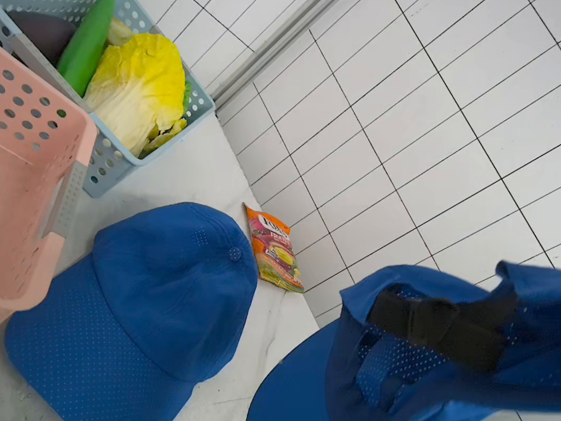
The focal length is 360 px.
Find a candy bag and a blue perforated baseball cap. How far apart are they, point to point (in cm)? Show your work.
Candy bag: at (271, 234), depth ≈ 69.7 cm
Blue perforated baseball cap: at (134, 327), depth ≈ 32.7 cm
Gap across the image ≈ 15.0 cm
Depth gap = 69.7 − 32.7 = 37.0 cm
Distance = √(gap across the image² + depth gap²) = √(15.0² + 37.0²) = 39.9 cm
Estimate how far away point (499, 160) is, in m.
0.640
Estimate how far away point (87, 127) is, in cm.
33.1
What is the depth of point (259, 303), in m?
0.614
